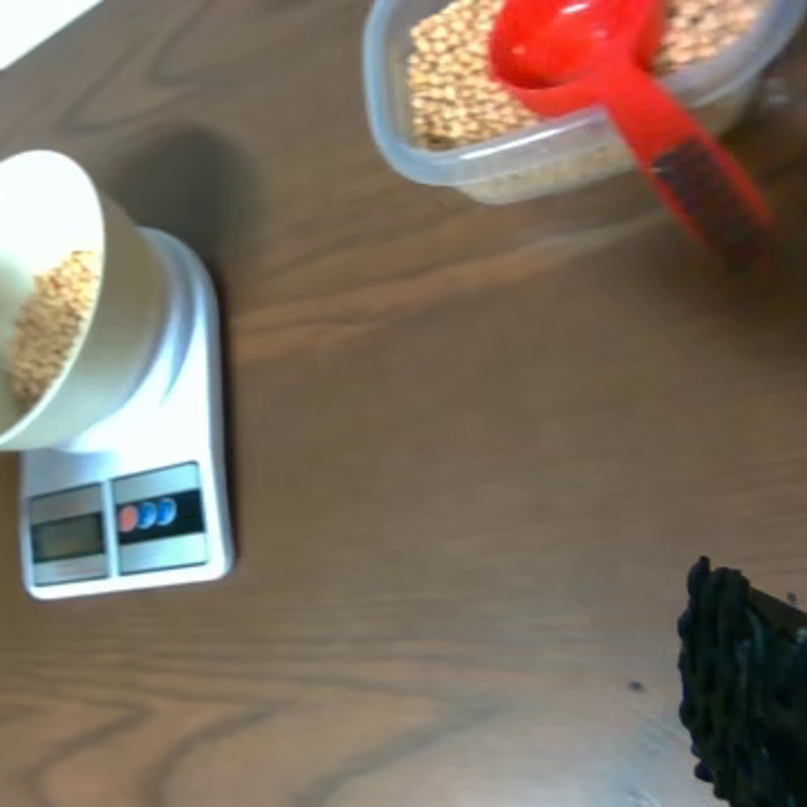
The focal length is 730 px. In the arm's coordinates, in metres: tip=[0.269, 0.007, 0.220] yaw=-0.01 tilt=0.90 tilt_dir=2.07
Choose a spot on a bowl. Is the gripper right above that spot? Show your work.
Bowl: at (1, 303)
Spot straight below the gripper: (608, 652)
Offset right in the picture ≈ -0.321 m
Offset up in the picture ≈ 0.203 m
Picture right, in the arm's axes = (cos(yaw), sin(yaw)) = (cos(-0.01), sin(-0.01)) = (1.000, -0.010)
Picture up, in the arm's axes = (-sin(yaw), cos(yaw)) = (0.010, 1.000)
Move = offset right × picture right + offset up × picture up = -0.321 × (1.000, -0.010) + 0.203 × (0.010, 1.000) = (-0.319, 0.206) m
New position = tip + move = (0.269, 0.007) + (-0.319, 0.206) = (-0.050, 0.213) m
Distance to move = √((-0.319)² + 0.206²) = 0.380 m
Lined up (within 0.02 m)? 0.380 ≥ 0.02, so no
